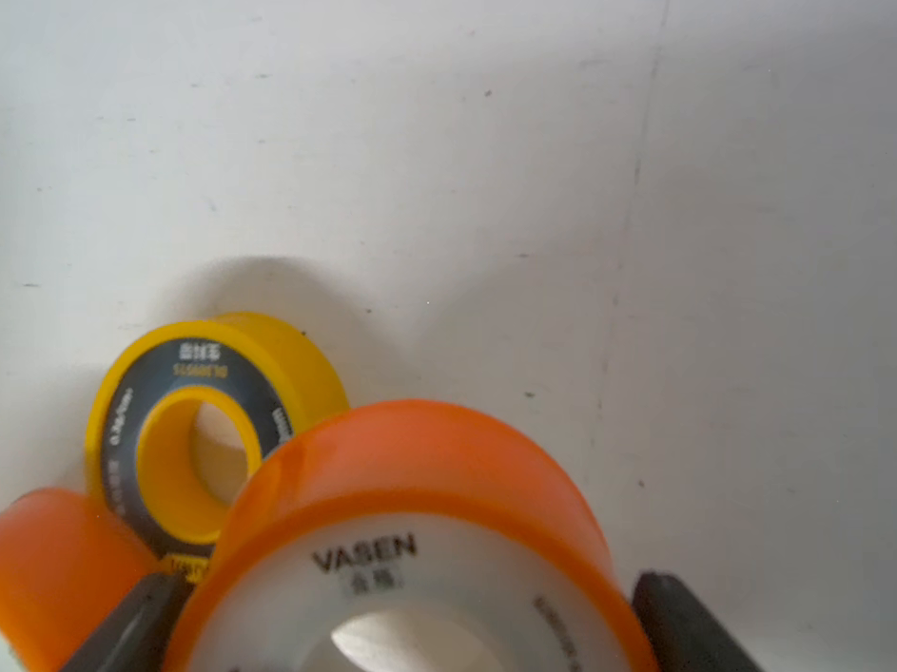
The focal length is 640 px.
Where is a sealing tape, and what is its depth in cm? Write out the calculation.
Location: (349, 594)
Edge pixels: (185, 610), (630, 610)
Apparent span = 630 - 185 = 445 px
Physical span ≈ 5.2 cm
Depth = focal length * physical span / apparent span = 640 * 5.2 / 445 = 7.5 cm
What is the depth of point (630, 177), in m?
0.124
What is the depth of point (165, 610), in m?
0.084
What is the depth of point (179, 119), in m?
0.156
